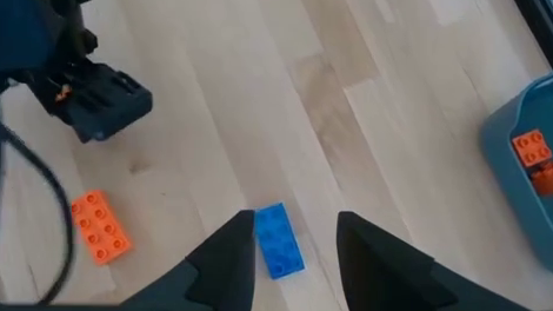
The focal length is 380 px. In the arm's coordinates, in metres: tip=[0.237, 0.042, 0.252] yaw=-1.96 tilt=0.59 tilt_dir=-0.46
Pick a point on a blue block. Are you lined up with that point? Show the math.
Blue block: pixel (274, 233)
Spot straight below the gripper: (254, 255)
Error right in the image ≈ 0.019 m
Error up in the image ≈ 0.020 m
Image right, in the arm's axes = (cos(yaw), sin(yaw)) = (cos(-1.96), sin(-1.96)) = (-0.379, -0.925)
Image up, in the arm's axes = (-sin(yaw), cos(yaw)) = (0.925, -0.379)
Move = error right · image right + error up · image up = 0.019 · (-0.379, -0.925) + 0.020 · (0.925, -0.379) = (0.011, -0.025) m
Goal = tip + move = (0.237, 0.042) + (0.011, -0.025) = (0.248, 0.017) m
Length of the move = √(0.011² + (-0.025)²) = 0.027 m
Lined up (within 0.02 m)? 0.027 ≥ 0.02, so no
